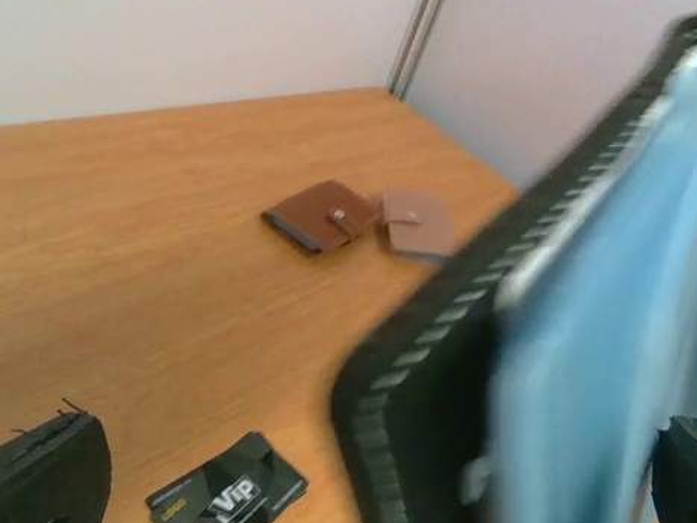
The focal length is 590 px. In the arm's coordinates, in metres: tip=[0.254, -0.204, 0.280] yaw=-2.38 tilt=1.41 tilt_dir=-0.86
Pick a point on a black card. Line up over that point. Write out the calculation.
Black card: pixel (214, 508)
Spot straight below the gripper: (381, 449)
Gap right in the image ≈ -0.017 m
Gap up in the image ≈ 0.130 m (as if seen from straight overhead; perspective puts the point's pixel below the landing spot)
Image right, in the arm's axes = (cos(yaw), sin(yaw)) = (cos(-2.38), sin(-2.38)) = (-0.724, -0.690)
Image up, in the arm's axes = (-sin(yaw), cos(yaw)) = (0.690, -0.724)
Move = gap right · image right + gap up · image up = -0.017 · (-0.724, -0.690) + 0.130 · (0.690, -0.724) = (0.102, -0.082) m
New position = tip + move = (0.254, -0.204) + (0.102, -0.082) = (0.356, -0.286) m
Length of the move = √(0.102² + (-0.082)²) = 0.131 m
Already lined up (within 0.02 m)? 0.131 ≥ 0.02, so no
